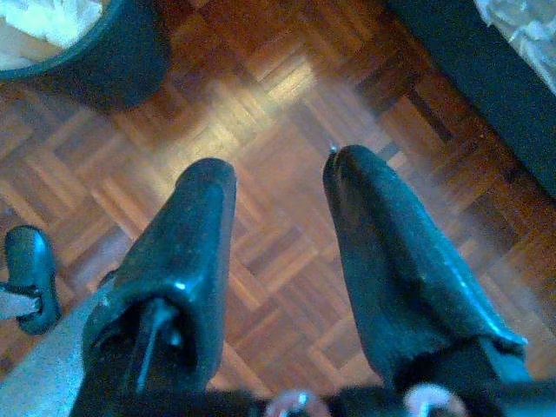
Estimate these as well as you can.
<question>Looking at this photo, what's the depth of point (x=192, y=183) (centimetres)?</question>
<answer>7.2 centimetres or so.</answer>
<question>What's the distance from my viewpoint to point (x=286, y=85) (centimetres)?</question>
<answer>67.2 centimetres or so.</answer>
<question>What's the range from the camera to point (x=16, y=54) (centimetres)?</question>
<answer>It's about 42.6 centimetres away.</answer>
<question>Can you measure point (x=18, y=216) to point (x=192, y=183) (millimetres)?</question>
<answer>Around 725 millimetres.</answer>
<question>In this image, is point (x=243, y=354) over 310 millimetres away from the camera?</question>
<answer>Yep.</answer>
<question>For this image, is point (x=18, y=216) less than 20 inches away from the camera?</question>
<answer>Nope.</answer>
